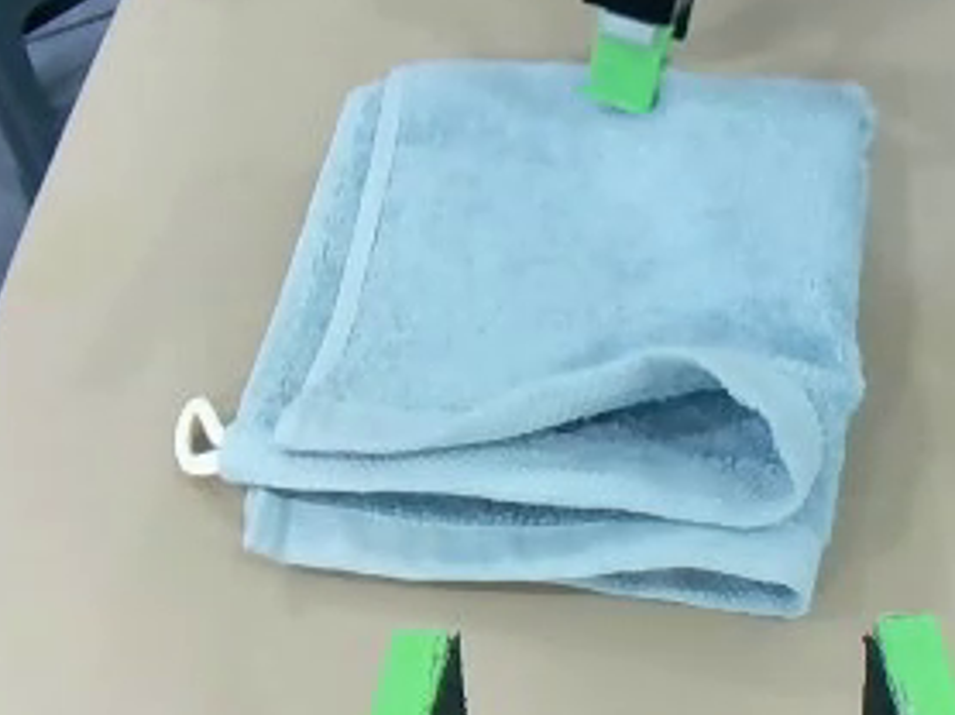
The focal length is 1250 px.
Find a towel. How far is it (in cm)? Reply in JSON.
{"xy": [554, 359], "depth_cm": 37.9}
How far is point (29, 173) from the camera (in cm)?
145.4
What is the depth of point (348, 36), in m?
0.46
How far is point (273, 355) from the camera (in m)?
0.38
